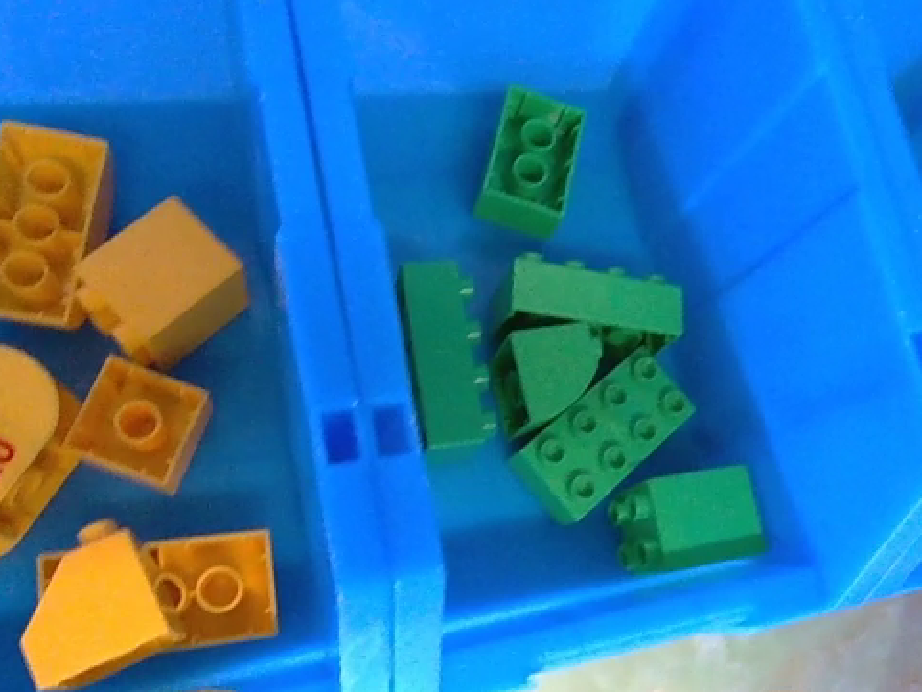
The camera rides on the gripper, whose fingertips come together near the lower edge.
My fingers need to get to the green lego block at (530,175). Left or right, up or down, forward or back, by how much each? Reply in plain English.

1.0 centimeters to the right, 2.4 centimeters up and 23.2 centimeters forward in the hand's frame.

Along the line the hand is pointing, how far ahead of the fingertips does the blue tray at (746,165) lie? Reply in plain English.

About 19.2 centimeters.

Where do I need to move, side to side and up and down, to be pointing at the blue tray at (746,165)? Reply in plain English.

Shift it 8.0 centimeters to the right and 3.3 centimeters up.

